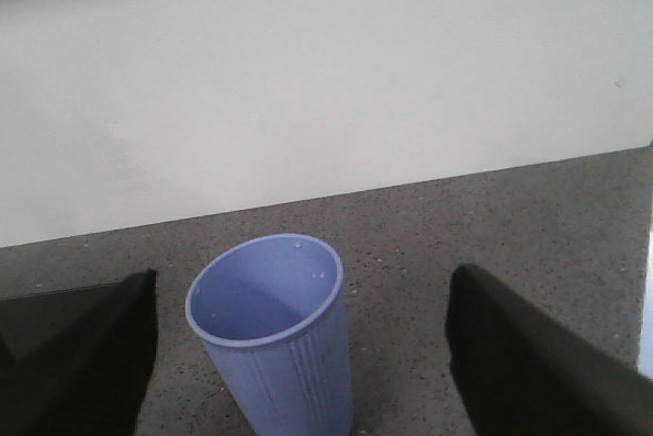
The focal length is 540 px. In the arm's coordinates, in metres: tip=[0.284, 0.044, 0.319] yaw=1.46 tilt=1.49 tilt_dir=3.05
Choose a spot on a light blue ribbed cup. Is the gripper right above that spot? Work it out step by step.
Light blue ribbed cup: at (266, 306)
Where the gripper would land: below the picture
Error right in the picture ≈ -0.056 m
Error up in the picture ≈ 0.170 m
Picture right, in the arm's axes = (cos(yaw), sin(yaw)) = (cos(1.46), sin(1.46)) = (0.111, 0.994)
Picture up, in the arm's axes = (-sin(yaw), cos(yaw)) = (-0.994, 0.111)
Move = error right * picture right + error up * picture up = -0.056 * (0.111, 0.994) + 0.170 * (-0.994, 0.111) = (-0.175, -0.037) m
Goal = tip + move = (0.284, 0.044) + (-0.175, -0.037) = (0.109, 0.007) m
Length of the move = sqrt((-0.175)^2 + (-0.037)^2) = 0.179 m
Lined up (within 0.02 m)? 0.179 >= 0.02, so no
